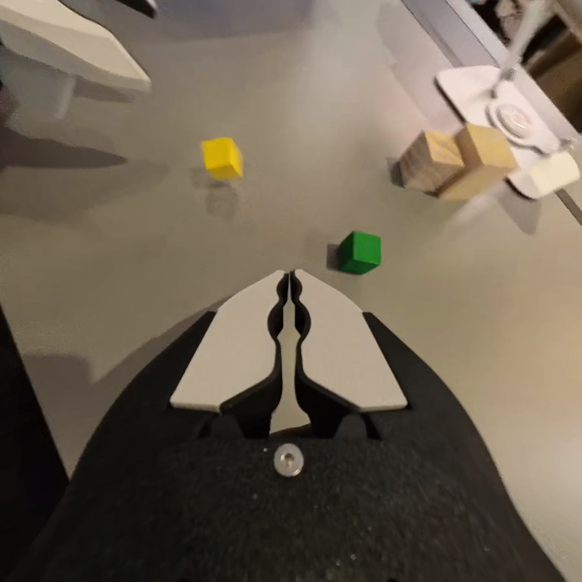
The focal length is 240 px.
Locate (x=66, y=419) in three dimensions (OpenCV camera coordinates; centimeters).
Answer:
(-12.5, 7.1, 13.6)

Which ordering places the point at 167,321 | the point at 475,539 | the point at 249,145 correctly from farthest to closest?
the point at 249,145
the point at 167,321
the point at 475,539

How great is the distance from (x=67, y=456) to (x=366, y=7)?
59.8cm

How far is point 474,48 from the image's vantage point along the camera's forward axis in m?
0.41

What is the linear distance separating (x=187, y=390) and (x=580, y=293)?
430mm

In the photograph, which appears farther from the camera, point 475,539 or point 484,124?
point 484,124

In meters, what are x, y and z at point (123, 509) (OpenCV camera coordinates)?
(-0.029, 0.038, 0.043)

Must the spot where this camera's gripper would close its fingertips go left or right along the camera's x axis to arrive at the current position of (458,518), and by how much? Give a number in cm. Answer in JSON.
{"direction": "right", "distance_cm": 2.9}

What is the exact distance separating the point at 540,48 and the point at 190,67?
8.400 feet

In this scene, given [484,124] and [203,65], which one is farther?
[484,124]

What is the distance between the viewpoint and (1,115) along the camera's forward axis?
177mm

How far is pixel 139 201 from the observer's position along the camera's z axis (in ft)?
0.61

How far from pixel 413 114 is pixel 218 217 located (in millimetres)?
290

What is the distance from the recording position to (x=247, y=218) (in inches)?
8.04

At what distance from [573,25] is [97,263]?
0.45 meters

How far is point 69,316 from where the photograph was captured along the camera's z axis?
0.15 meters

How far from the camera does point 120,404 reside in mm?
63

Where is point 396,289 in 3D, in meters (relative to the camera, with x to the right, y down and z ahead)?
(0.095, -0.002, 0.222)

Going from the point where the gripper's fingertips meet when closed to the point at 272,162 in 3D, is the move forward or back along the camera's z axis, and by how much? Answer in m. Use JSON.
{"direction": "forward", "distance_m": 0.085}

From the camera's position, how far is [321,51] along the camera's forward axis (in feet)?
0.98

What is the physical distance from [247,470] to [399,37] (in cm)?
53.2

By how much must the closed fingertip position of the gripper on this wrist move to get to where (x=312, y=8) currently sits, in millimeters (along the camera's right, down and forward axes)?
(29, -360, 176)

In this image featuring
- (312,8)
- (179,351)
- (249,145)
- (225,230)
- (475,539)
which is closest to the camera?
(475,539)

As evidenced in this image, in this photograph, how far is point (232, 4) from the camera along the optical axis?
0.920ft

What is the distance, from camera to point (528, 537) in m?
0.04

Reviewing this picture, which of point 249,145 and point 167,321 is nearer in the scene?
point 167,321

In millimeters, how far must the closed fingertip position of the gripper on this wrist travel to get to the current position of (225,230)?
84
